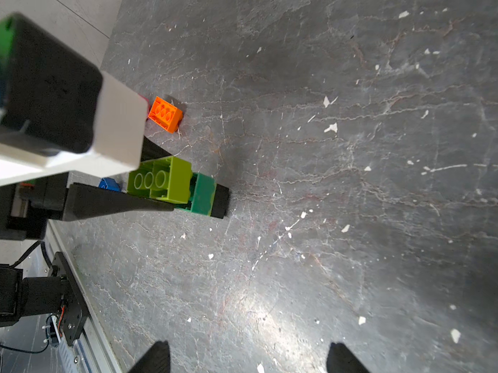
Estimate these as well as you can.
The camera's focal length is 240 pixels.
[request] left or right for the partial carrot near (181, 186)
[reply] Left, I think.
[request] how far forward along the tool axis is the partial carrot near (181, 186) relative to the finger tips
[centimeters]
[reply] Close to 12.6 centimeters.
